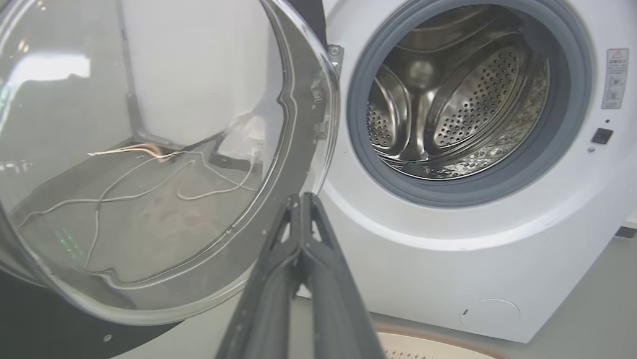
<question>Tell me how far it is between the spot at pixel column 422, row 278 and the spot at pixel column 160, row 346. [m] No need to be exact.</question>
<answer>Around 0.53 metres.</answer>
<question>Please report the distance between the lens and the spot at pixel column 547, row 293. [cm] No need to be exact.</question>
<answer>57 centimetres.</answer>
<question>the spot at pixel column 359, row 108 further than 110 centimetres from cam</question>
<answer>No</answer>
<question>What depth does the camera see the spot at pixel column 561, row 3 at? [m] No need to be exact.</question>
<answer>Somewhere near 0.38 metres.</answer>
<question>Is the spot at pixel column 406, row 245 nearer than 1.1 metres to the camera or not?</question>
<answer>Yes</answer>
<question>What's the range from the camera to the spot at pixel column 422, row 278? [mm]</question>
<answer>It's about 597 millimetres away.</answer>
